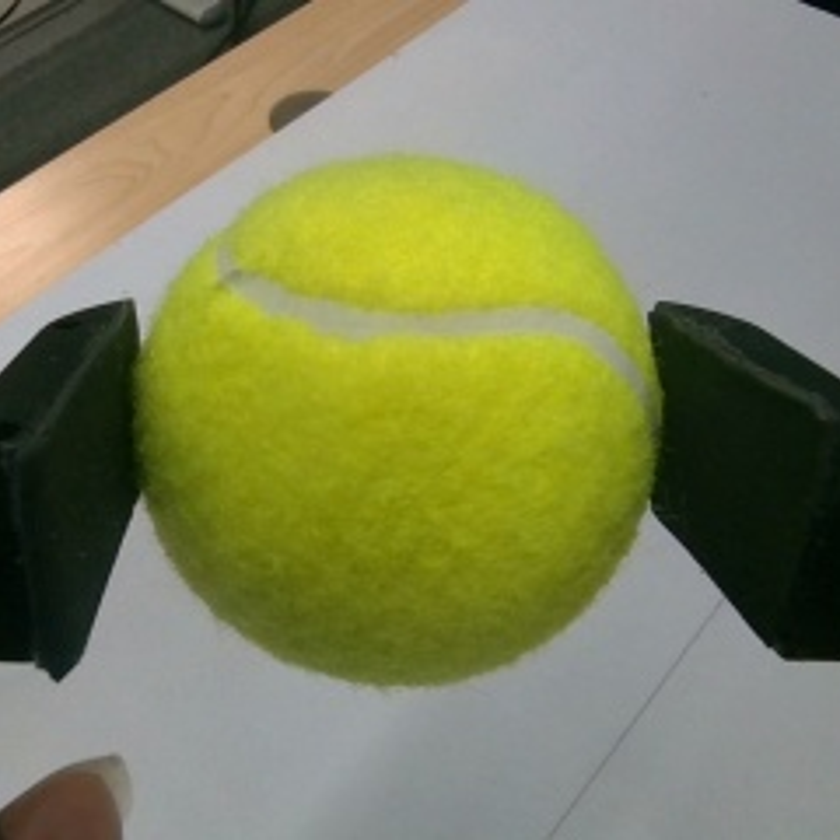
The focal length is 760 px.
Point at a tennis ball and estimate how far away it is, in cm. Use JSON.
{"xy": [397, 376], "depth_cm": 6.5}
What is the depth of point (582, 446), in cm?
7.0
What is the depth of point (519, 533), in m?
0.070
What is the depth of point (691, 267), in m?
0.345
